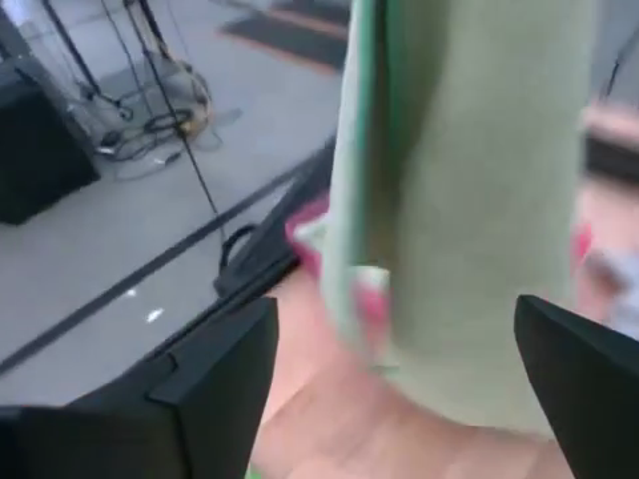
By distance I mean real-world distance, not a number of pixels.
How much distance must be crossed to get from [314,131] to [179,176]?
73.2 centimetres

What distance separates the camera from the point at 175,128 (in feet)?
8.478

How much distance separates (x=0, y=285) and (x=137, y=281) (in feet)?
2.040

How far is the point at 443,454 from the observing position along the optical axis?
1.085 feet

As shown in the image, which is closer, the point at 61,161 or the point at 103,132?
the point at 61,161

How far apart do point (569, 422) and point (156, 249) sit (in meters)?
1.949

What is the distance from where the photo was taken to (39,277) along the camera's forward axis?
189.2cm

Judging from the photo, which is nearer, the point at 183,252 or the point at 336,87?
the point at 183,252

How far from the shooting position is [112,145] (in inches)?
100.51

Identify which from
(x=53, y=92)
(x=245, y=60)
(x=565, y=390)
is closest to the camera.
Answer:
(x=565, y=390)

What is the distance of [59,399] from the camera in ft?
4.710

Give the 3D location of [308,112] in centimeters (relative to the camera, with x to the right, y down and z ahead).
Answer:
(-5.9, -71.7, 244.9)

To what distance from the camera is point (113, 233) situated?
2.018m

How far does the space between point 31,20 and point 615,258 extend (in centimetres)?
326.9

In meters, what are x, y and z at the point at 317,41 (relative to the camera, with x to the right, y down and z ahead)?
(-0.009, -1.377, 3.015)

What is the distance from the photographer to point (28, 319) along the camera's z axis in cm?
172.3

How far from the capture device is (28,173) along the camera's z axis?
2.151 metres

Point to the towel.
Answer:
(477, 200)
